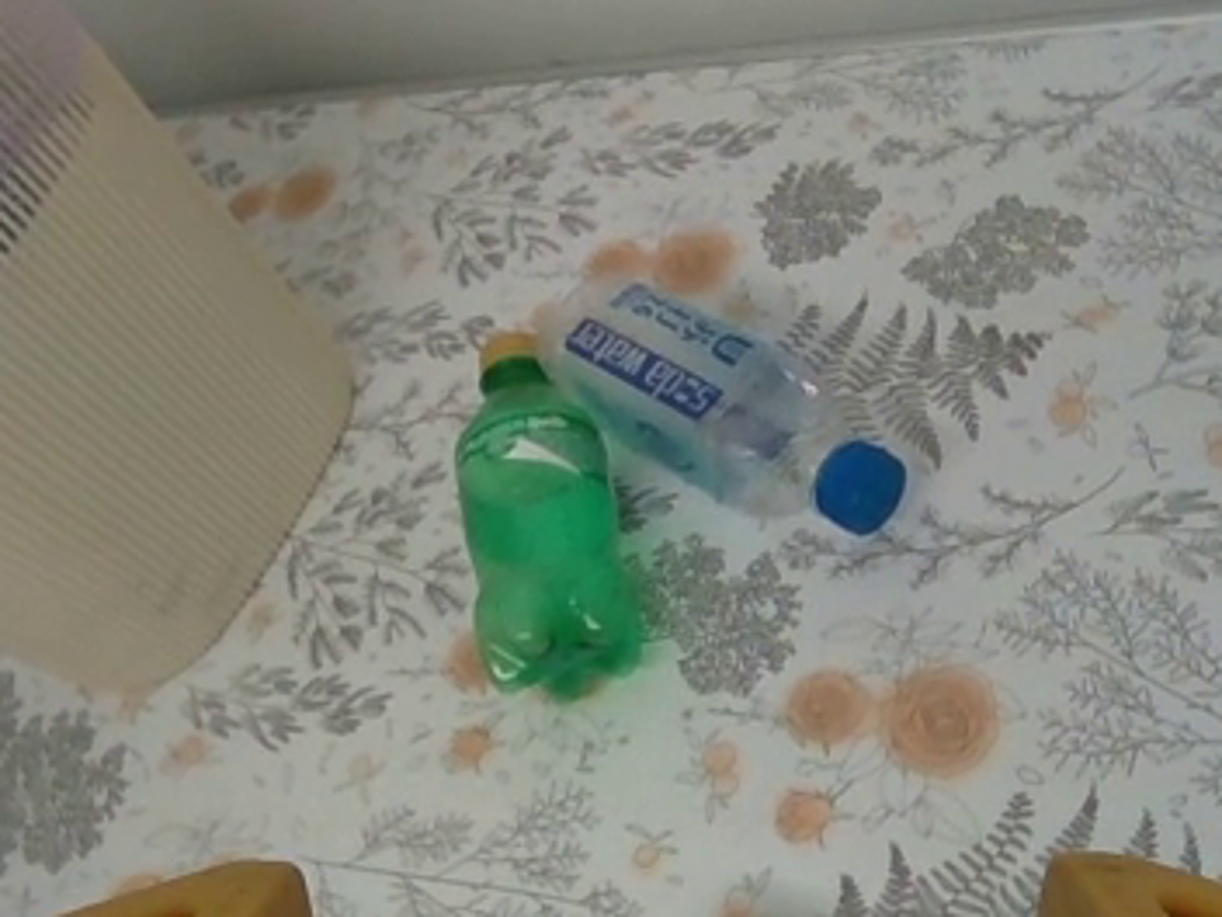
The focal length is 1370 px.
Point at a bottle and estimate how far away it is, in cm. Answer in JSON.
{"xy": [560, 602], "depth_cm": 49.0}
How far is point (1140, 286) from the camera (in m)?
0.533
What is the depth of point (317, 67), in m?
0.872
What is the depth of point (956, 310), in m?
0.560
